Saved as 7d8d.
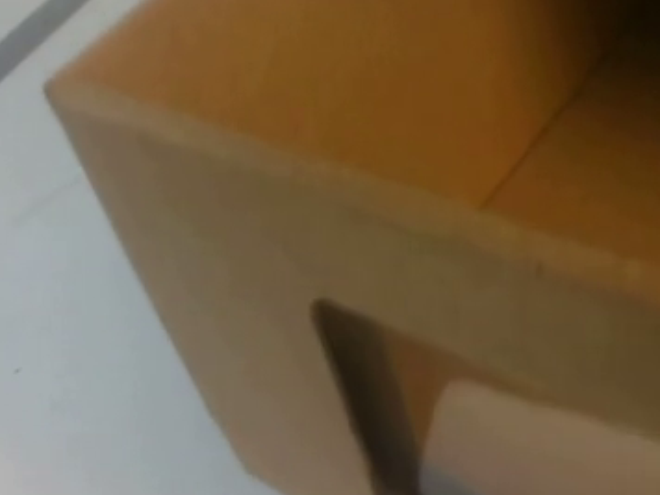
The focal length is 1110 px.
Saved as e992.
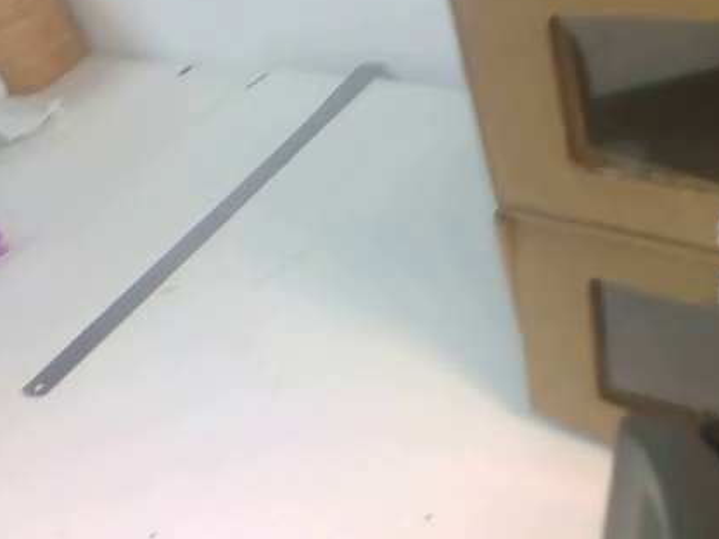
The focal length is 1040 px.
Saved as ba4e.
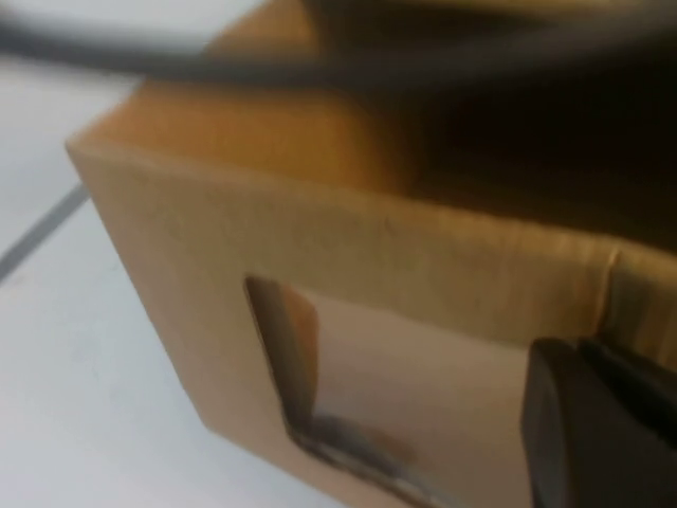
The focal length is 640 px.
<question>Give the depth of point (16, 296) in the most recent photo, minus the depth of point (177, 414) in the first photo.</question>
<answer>105 millimetres</answer>
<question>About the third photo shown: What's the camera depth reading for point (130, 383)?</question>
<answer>about 488 millimetres</answer>
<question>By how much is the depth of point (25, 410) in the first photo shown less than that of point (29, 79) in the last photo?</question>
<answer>478 millimetres</answer>
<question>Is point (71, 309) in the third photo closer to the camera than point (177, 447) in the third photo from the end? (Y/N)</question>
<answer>N</answer>
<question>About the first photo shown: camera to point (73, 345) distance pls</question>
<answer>about 519 millimetres</answer>
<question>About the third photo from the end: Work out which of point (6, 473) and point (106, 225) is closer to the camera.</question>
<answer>point (6, 473)</answer>
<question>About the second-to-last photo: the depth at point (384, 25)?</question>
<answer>about 1087 millimetres</answer>
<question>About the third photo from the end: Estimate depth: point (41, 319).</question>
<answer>about 535 millimetres</answer>
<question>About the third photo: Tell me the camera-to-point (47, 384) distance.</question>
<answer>about 498 millimetres</answer>
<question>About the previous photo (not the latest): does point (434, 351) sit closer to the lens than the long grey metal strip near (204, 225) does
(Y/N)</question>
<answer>Y</answer>
